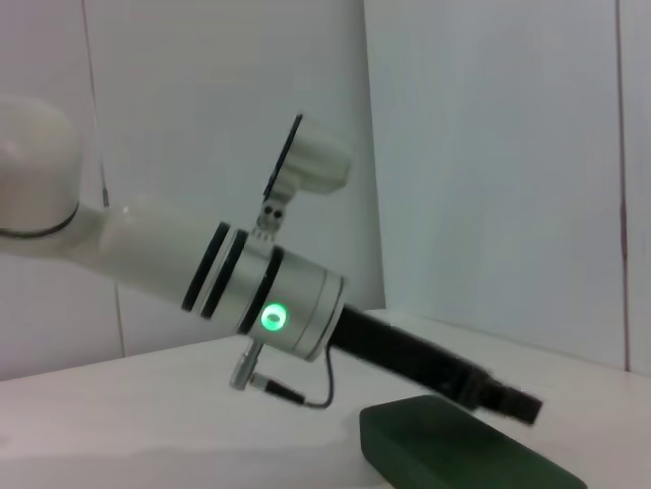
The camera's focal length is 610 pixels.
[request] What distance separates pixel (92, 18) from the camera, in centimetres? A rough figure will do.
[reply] Looks like 65 centimetres.
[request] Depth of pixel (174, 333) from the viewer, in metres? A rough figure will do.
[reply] Around 0.74 metres.
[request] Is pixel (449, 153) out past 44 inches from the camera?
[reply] No.
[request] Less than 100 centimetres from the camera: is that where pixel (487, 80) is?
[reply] Yes.
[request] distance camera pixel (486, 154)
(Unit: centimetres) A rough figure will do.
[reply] Maybe 66 centimetres.
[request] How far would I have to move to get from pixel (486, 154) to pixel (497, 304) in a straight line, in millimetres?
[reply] My estimate is 162 millimetres.
